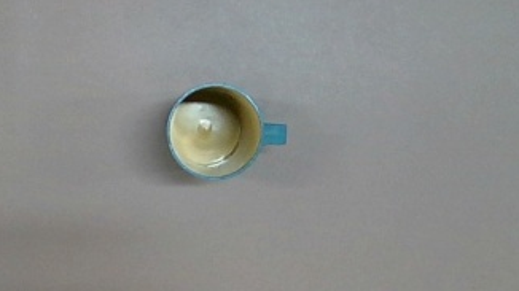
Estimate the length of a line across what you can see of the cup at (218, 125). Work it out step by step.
True size ≈ 9.1 cm
Edge pixels: (194, 88), (246, 167)
Size in pixels = √((246 − 194)² + (167 − 88)²) = 95 px
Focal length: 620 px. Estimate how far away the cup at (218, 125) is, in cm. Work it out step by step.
Distance from the camera = focal length × true size / size in pixels = 620 × 9.1 / 95 = 59.4 cm
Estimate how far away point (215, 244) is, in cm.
62.8
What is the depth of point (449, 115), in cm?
62.0
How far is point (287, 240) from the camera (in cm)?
63.0
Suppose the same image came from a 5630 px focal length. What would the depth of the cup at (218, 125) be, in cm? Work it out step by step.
Distance from the camera = focal length × true size / size in pixels = 5630 × 9.1 / 95 = 539.3 cm
